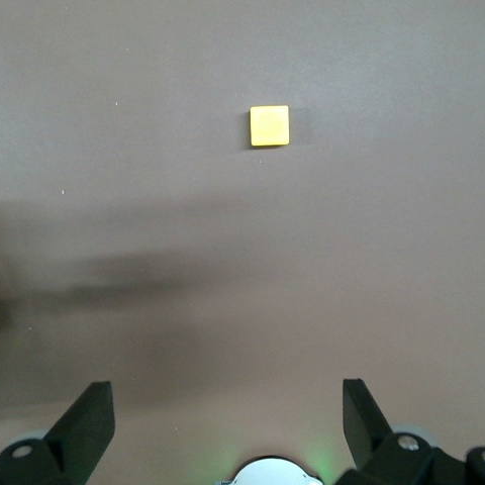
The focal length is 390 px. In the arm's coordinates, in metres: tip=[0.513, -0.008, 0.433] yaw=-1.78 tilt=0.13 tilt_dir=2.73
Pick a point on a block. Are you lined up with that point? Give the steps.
Block: pixel (269, 125)
Where the gripper would land: (251, 212)
Error right in the picture: about 0.027 m
Error up in the picture: about 0.124 m
Picture right, in the arm's axes = (cos(yaw), sin(yaw)) = (cos(-1.78), sin(-1.78)) = (-0.208, -0.978)
Picture up, in the arm's axes = (-sin(yaw), cos(yaw)) = (0.978, -0.208)
Move = error right * picture right + error up * picture up = 0.027 * (-0.208, -0.978) + 0.124 * (0.978, -0.208) = (0.116, -0.052) m
Target = tip + move = (0.513, -0.008) + (0.116, -0.052) = (0.629, -0.060) m
Distance to move = sqrt(0.116^2 + (-0.052)^2) = 0.127 m
Lined up (within 0.02 m)? 0.127 >= 0.02, so no
